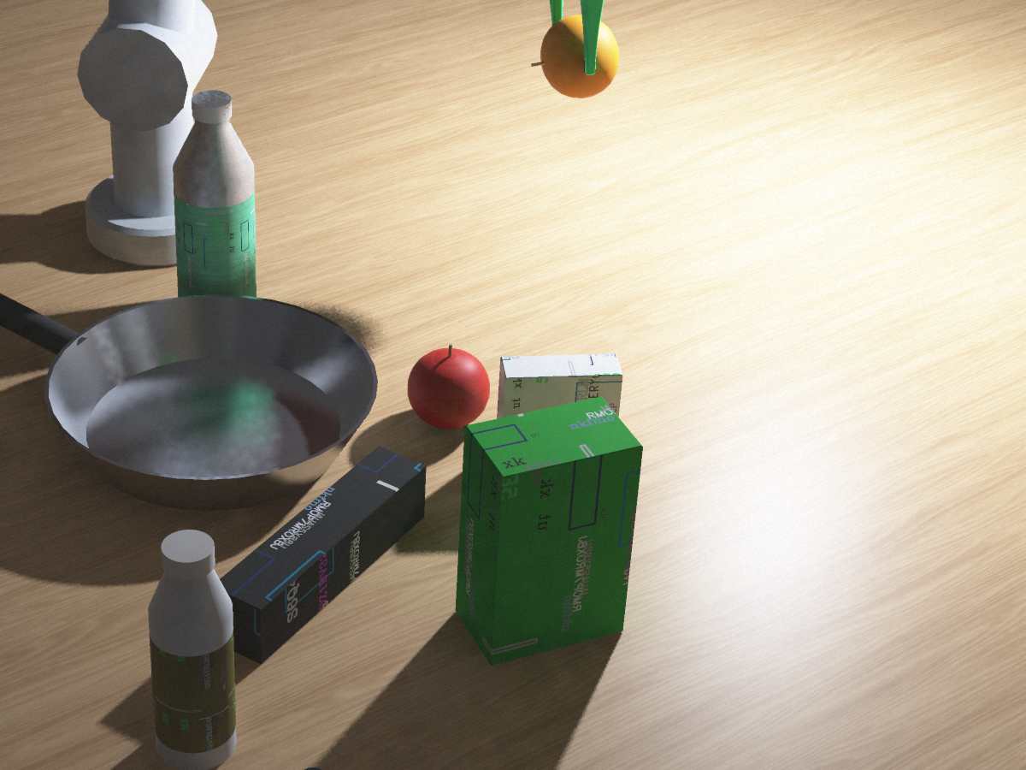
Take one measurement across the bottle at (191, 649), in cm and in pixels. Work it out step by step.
Actual size ≈ 4.8 cm
Opposite edges: (150, 651), (233, 647)
Size in pixels = √((233 − 150)² + (651 − 647)²) = 83 px
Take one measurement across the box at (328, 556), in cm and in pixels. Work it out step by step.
Actual size ≈ 6.0 cm
Opposite edges: (293, 518), (351, 582)
Size in pixels = √((351 − 293)² + (582 − 518)²) = 86 px
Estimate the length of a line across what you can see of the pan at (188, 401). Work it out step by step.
Actual size ≈ 23.4 cm
Opposite edges: (45, 401), (372, 403)
Size in pixels = √((372 − 45)² + (403 − 401)²) = 327 px
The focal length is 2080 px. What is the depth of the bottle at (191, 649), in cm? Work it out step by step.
Depth = focal length × actual size ÷ size in pixels = 2080 × 4.8 ÷ 83 = 120.3 cm
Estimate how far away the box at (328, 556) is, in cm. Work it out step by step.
Depth = focal length × actual size ÷ size in pixels = 2080 × 6.0 ÷ 86 = 145.1 cm
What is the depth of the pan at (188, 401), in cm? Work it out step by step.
Depth = focal length × actual size ÷ size in pixels = 2080 × 23.4 ÷ 327 = 148.8 cm
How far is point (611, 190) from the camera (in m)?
1.877
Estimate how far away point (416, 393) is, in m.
1.528
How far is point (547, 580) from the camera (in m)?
1.317
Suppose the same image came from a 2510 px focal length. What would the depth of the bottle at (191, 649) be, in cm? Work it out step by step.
Depth = focal length × actual size ÷ size in pixels = 2510 × 4.8 ÷ 83 = 145.2 cm
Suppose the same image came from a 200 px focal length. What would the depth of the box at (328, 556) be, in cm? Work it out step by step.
Depth = focal length × actual size ÷ size in pixels = 200 × 6.0 ÷ 86 = 14.0 cm
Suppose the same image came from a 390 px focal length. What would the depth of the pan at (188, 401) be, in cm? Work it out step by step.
Depth = focal length × actual size ÷ size in pixels = 390 × 23.4 ÷ 327 = 27.9 cm
